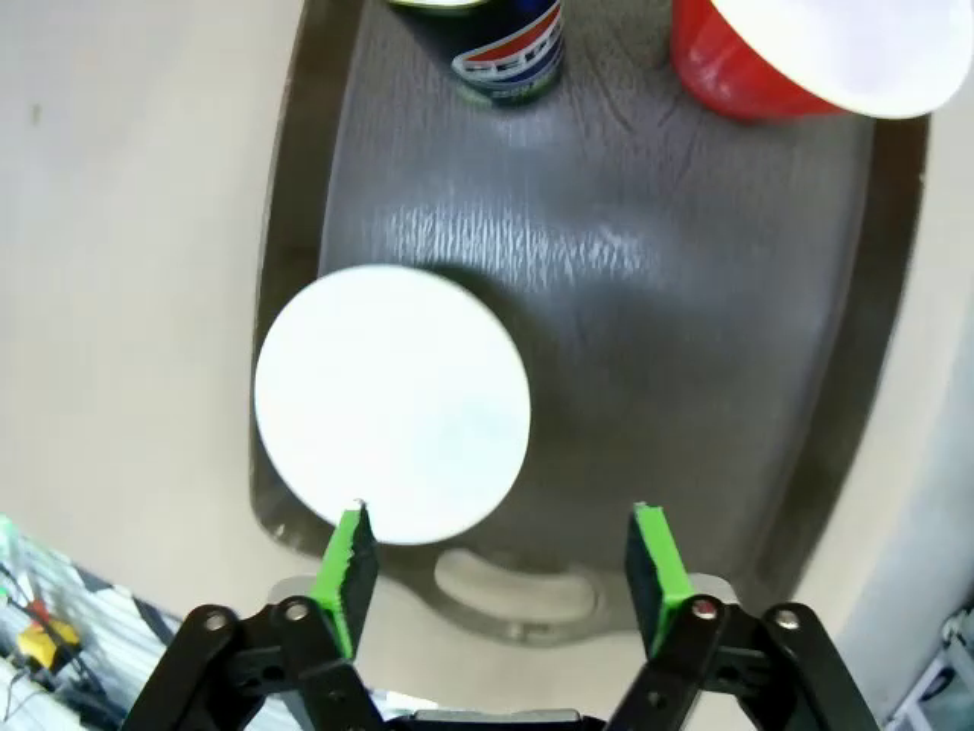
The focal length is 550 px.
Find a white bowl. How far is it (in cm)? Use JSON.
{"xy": [393, 402], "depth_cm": 21.0}
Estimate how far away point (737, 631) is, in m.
0.095
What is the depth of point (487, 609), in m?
0.266
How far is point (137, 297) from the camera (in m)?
0.275
